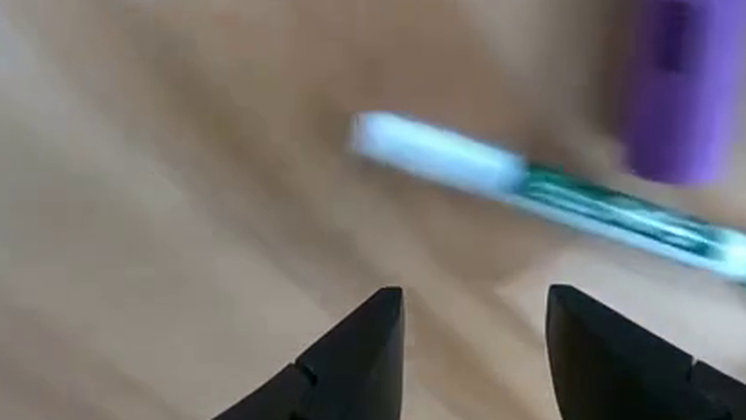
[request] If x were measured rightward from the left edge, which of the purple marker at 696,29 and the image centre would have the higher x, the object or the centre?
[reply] The object.
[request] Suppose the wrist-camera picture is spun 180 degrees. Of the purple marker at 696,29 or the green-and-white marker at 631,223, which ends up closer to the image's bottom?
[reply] The purple marker.
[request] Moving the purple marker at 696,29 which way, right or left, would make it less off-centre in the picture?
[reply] Left.
